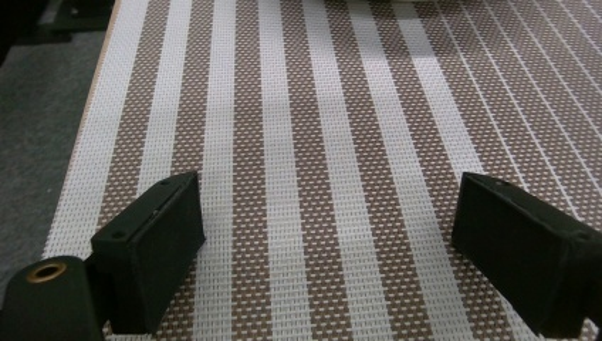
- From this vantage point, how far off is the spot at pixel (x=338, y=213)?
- approx. 10.3 centimetres
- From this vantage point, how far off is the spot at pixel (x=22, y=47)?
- approx. 107.7 centimetres
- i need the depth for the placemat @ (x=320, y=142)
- approx. 11.7 centimetres
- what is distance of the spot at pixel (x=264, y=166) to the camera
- approx. 11.2 centimetres
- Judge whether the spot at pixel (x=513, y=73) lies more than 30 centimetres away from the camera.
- no
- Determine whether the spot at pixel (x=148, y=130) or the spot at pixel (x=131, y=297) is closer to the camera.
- the spot at pixel (x=131, y=297)
